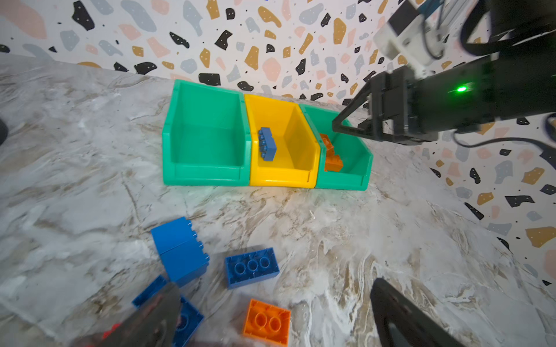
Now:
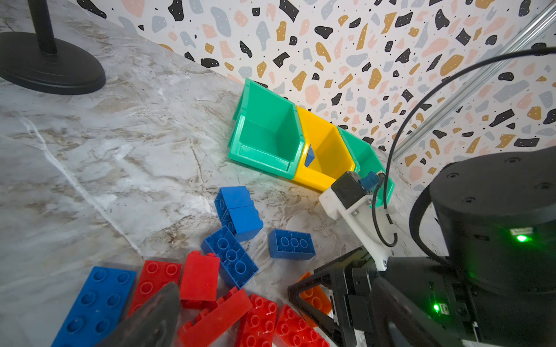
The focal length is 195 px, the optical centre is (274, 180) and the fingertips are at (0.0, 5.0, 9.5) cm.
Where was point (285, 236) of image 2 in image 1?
[241, 260]
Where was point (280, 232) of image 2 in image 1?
[234, 258]
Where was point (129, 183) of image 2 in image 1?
[42, 254]
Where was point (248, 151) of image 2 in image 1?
[185, 171]
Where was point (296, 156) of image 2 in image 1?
[246, 159]
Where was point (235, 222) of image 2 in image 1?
[169, 269]
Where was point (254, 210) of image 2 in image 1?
[195, 244]
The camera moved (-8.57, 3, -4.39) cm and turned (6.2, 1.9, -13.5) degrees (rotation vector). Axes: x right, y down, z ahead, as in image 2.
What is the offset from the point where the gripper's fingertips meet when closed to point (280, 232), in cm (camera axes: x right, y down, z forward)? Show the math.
In image 1: (234, 258)
Lens distortion: small
Corrected for the turn = (234, 258) rotated by (-6.2, -1.9, 13.5) degrees = (204, 271)
Disparity in x = 204 - 280 = -76 px
Pixels from centre = 204 - 274 = -70 px
Depth = (focal length * move right - pixels from centre * move ahead) / disparity = (195 * (-8.57) - (-70) * (-4.39)) / (-76) = (-1671.15 - 307.3) / (-76) = -1978.45 / (-76) = 26.0 cm
Right of the camera ~ 0.8 cm
Down from the camera ~ 6.5 cm
From the fingertips = (right, down, depth) - fingertips = (0.8, 6.5, 26.0) - (0.0, 5.0, 9.5) = (0.8, 1.5, 16.5) cm
Would closing now pinch that exact spot? no
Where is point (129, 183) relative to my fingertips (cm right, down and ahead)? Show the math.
In image 1: (42, 254)
Lens distortion: small
Corrected for the turn = (42, 254) rotated by (-6.2, -1.9, 13.5) degrees = (3, 220)
Disparity in x = 3 - 129 = -126 px
Pixels from centre = 3 - 274 = -271 px
Depth = (focal length * move right - pixels from centre * move ahead) / disparity = (195 * (-8.57) - (-271) * (-4.39)) / (-126) = (-1671.15 - 1189.69) / (-126) = -2860.84 / (-126) = 22.7 cm
Right of the camera = (x - centre x) * depth / focal length = (129 - 274) * 22.7 / 195 = -16.9 cm
Down from the camera = (y - centre y) * depth / focal length = (183 - 180) * 22.7 / 195 = 0.3 cm
From the fingertips = (right, down, depth) - fingertips = (-16.9, 0.3, 22.7) - (0.0, 5.0, 9.5) = (-16.9, -4.7, 13.2) cm
Would closing now pinch that exact spot? no
